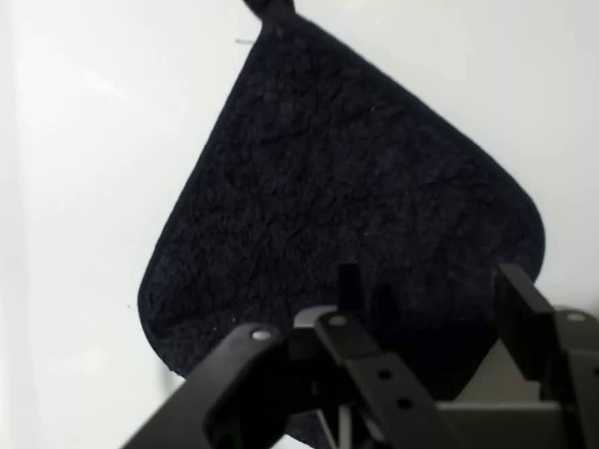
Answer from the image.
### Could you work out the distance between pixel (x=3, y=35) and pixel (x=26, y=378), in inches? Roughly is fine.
6

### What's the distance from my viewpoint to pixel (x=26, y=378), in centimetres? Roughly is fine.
26

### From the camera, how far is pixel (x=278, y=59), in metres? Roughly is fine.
0.19

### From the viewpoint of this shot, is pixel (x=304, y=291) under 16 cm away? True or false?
False.

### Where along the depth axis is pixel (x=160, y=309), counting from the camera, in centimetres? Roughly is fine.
23

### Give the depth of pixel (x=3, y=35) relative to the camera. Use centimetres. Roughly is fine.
21

